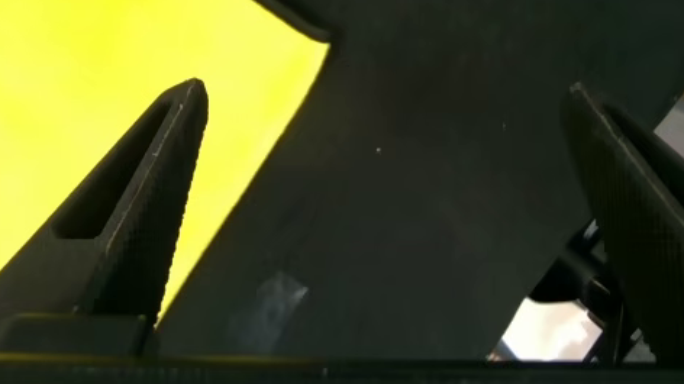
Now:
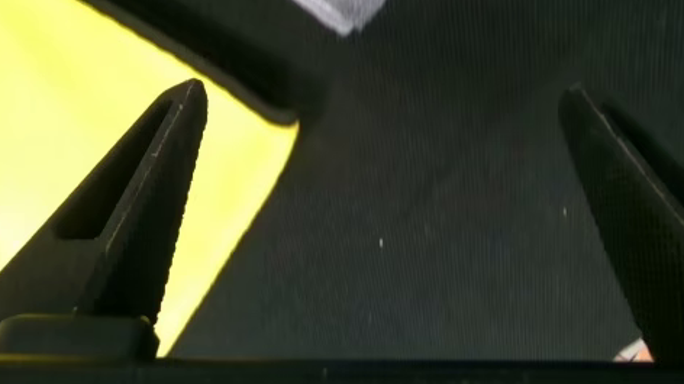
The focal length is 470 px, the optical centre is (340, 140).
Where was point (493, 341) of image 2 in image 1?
[459, 222]
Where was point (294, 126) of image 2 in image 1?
[327, 43]
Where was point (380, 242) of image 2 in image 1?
[377, 143]
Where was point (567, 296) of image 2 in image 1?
[507, 179]
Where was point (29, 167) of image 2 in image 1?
[130, 78]
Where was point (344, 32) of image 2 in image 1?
out of view
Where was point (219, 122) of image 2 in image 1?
[275, 43]
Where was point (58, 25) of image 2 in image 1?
out of view
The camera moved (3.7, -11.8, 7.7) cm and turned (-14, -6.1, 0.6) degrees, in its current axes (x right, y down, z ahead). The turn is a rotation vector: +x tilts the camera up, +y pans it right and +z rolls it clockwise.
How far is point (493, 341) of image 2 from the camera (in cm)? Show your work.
Same point in image 1: (459, 222)
Lens distortion: small
With the camera's turn undone = (459, 222) rotated by (14, 6.1, -0.6) degrees = (513, 105)
Disparity in y = 105 - 341 = -236 px
Pixels from centre = 105 - 140 = -35 px
Depth = (focal length * move down - pixels from centre * move ahead) / disparity = (470 * (-11.8) - (-35) * 7.7) / (-236) = (-5546 - (-269.5)) / (-236) = -5276.5 / (-236) = 22.4 cm
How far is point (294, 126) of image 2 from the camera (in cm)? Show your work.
Same point in image 1: (327, 43)
Lens distortion: small
With the camera's turn undone = (327, 43) rotated by (14, 6.1, -0.6) degrees = (377, -86)
Disparity in y = -86 - 126 = -212 px
Pixels from centre = -86 - 140 = -226 px
Depth = (focal length * move down - pixels from centre * move ahead) / disparity = (470 * (-11.8) - (-226) * 7.7) / (-212) = (-5546 - (-1740.2)) / (-212) = -3805.8 / (-212) = 18.0 cm
